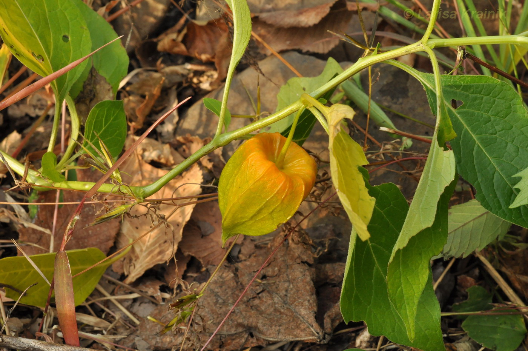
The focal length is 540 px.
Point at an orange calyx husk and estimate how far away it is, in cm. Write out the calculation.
Position in the image: (263, 185)
Edges: (222, 240), (296, 144)
Size in pixels = sqrt((296 - 222)**2 + (240 - 144)**2) = 121 px
Actual size ~ 4.7 cm
Distance = focal length * actual size / size in pixels = 540 * 4.7 / 121 = 21.0 cm
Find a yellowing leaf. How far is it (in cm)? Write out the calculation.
Position in the image: (349, 171)
Edges: (334, 105), (364, 240)
Size in pixels = sqrt((364 - 334)**2 + (240 - 105)**2) = 138 px
Actual size ~ 4.5 cm
Distance = focal length * actual size / size in pixels = 540 * 4.5 / 138 = 17.6 cm
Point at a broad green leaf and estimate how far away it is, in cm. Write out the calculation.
Position in the image: (417, 263)
Edges: (407, 334), (434, 142)
Size in pixels = sqrt((434 - 407)**2 + (334 - 142)**2) = 194 px
Actual size ~ 6.9 cm
Distance = focal length * actual size / size in pixels = 540 * 6.9 / 194 = 19.2 cm
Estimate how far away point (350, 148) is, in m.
0.184
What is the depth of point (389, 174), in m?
0.299
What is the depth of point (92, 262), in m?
0.271
